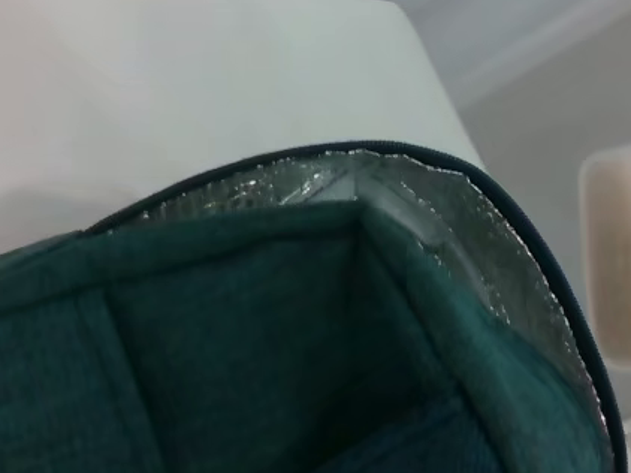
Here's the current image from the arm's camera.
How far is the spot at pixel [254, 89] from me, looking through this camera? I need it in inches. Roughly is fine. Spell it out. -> Twenty-four inches
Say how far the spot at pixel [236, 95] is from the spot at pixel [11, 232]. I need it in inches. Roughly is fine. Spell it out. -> Nine inches
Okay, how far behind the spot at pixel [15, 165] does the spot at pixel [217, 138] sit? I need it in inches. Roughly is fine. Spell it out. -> Five inches
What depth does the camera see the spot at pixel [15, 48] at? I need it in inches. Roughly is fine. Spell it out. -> Seventeen inches
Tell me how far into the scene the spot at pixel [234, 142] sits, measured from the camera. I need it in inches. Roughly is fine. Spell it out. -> Twenty-two inches
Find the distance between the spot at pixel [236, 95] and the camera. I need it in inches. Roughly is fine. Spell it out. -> Twenty-three inches
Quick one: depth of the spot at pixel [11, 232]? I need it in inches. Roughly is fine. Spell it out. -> Fifteen inches
